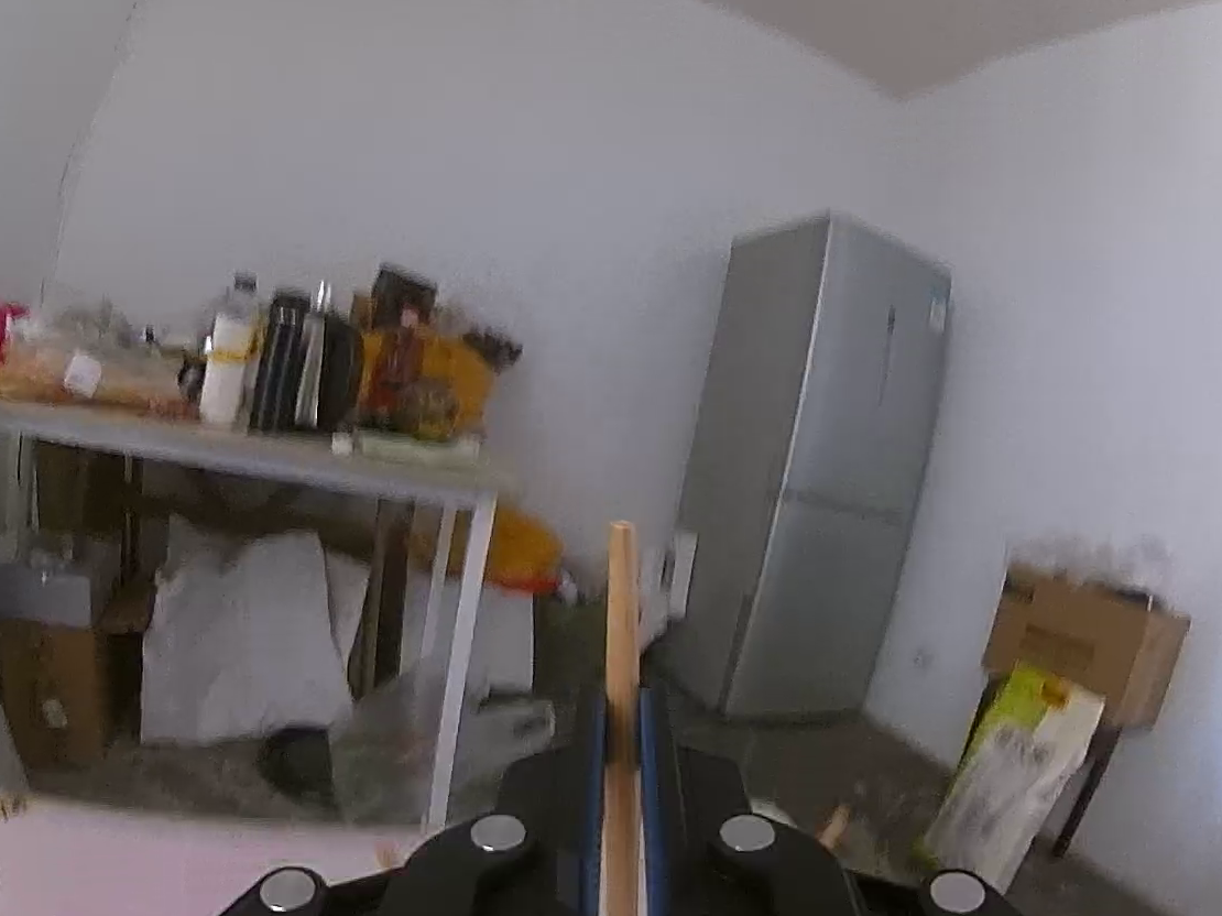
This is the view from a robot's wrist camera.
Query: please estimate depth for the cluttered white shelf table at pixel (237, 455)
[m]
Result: 0.86 metres
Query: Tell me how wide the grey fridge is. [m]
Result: 0.83 metres
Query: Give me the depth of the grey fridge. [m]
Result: 2.00 metres
